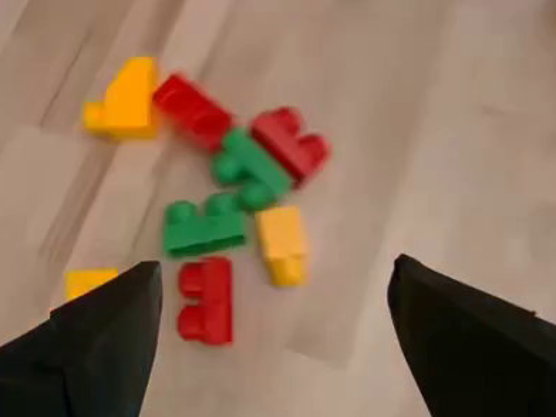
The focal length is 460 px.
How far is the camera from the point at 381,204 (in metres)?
0.389

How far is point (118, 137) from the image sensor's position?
1.235ft

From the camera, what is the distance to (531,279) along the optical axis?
1.262 ft

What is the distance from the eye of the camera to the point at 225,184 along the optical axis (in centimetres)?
38.2

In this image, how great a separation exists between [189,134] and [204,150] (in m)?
0.033

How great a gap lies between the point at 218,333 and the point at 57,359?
0.911ft

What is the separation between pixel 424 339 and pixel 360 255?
0.290 meters

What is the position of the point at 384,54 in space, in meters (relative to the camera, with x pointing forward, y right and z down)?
(0.420, 0.095, -0.138)

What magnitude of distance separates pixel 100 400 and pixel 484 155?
0.400 metres

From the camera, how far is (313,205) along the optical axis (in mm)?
384

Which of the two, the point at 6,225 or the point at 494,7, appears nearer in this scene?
the point at 6,225

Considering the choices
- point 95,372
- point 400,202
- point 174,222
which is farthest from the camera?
point 400,202

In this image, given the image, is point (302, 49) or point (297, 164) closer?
point (297, 164)

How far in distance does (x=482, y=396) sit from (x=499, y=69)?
0.416 meters

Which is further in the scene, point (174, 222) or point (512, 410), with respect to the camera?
point (174, 222)

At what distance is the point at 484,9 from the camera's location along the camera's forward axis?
43.8cm

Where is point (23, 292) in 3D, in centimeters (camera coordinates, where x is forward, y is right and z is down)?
(35.0, -20.4, 6.8)

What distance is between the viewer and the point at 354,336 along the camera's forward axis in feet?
1.195

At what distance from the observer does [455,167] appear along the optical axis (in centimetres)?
40.1

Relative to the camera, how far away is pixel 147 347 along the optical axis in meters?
0.090

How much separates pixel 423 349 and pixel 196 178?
0.310 metres

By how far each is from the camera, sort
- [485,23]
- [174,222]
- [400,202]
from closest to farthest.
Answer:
1. [174,222]
2. [400,202]
3. [485,23]

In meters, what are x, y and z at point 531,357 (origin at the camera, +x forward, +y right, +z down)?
(0.069, 0.036, 0.021)
